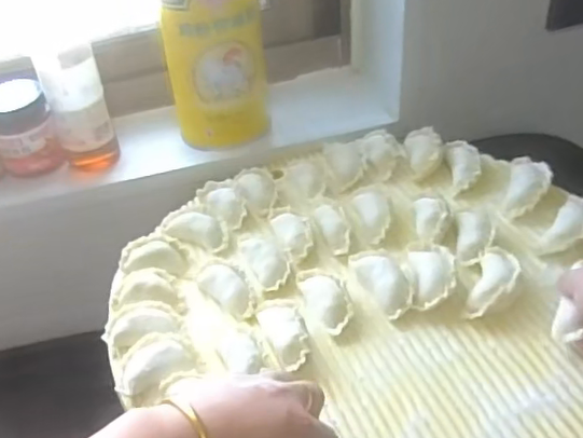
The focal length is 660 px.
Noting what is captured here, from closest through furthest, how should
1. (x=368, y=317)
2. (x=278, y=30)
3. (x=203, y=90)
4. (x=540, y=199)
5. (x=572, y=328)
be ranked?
(x=572, y=328) < (x=368, y=317) < (x=540, y=199) < (x=203, y=90) < (x=278, y=30)

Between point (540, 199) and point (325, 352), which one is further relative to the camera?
point (540, 199)

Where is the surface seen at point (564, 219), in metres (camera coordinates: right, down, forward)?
(0.209, 0.002, 0.546)

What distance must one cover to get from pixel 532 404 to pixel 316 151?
1.082 feet

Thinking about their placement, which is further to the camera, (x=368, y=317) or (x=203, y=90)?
(x=203, y=90)

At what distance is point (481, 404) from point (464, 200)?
0.678ft

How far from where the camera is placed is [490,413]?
0.450m

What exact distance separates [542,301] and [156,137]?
43.1 centimetres

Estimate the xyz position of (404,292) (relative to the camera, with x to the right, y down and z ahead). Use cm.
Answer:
(8.4, 5.6, 50.8)

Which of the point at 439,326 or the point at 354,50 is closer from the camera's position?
the point at 439,326

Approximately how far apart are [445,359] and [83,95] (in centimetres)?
42.0

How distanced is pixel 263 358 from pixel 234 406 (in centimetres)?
12.9

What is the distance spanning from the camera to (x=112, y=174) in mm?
690

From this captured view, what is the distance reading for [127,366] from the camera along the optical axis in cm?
47.0

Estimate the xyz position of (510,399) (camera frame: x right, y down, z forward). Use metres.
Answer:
(0.144, 0.121, 0.456)

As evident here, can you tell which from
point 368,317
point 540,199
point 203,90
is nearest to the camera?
point 368,317

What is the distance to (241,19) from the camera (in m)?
0.621

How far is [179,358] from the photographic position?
477mm

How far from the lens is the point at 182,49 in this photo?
62.9cm

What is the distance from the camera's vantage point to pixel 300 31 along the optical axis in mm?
772

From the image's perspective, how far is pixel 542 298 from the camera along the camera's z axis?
20.27 inches

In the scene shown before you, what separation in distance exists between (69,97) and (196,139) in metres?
0.135

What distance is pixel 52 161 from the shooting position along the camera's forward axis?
2.229ft
